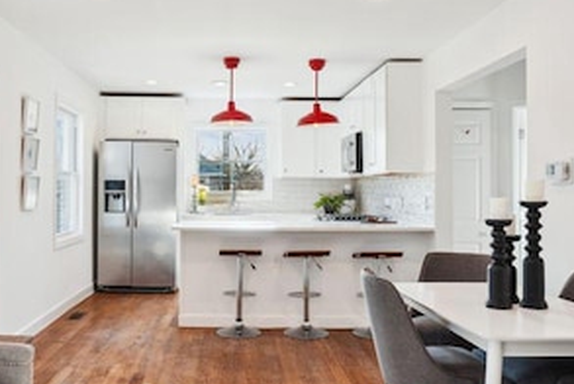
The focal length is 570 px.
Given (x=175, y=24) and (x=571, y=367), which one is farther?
(x=175, y=24)

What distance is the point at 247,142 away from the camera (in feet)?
24.7

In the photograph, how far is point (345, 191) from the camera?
7626 millimetres

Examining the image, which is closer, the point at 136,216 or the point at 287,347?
the point at 287,347

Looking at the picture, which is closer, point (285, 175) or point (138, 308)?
point (138, 308)

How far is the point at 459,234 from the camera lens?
566 cm

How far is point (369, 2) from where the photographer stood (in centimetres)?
378

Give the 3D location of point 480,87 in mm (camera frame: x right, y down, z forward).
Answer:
(1818, -997, 5637)

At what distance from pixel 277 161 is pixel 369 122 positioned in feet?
6.27

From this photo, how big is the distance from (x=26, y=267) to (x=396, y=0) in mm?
3417

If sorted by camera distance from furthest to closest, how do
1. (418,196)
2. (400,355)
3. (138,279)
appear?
(138,279) > (418,196) > (400,355)

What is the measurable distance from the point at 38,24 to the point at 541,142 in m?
3.48

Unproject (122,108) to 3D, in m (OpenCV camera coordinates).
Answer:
(-2.08, -1.04, 6.96)

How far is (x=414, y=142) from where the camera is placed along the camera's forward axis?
5283 mm

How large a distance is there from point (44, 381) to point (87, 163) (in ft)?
11.0

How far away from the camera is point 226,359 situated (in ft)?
13.5

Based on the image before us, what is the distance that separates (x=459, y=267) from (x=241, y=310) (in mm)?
2162

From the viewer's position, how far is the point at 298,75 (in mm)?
5994

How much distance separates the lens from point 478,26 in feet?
13.7

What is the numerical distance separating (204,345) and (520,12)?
3198 millimetres

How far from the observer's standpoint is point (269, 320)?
5051 mm

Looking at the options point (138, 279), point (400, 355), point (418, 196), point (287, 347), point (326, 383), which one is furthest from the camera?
point (138, 279)

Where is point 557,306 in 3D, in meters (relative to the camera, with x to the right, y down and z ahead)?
(1.16, 0.50, 2.58)
